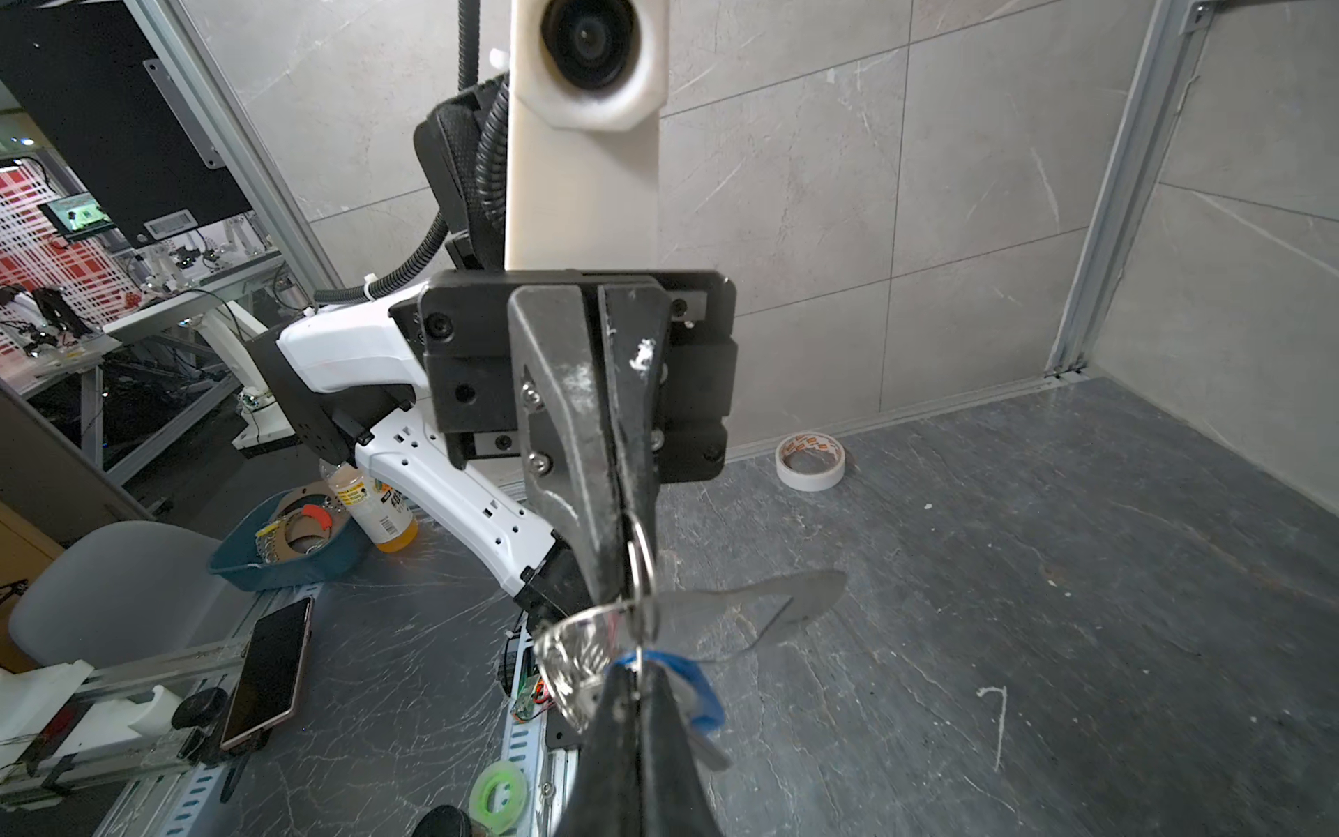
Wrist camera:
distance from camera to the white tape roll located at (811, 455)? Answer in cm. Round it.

67 centimeters.

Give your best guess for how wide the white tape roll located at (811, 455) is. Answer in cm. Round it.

9 centimeters.

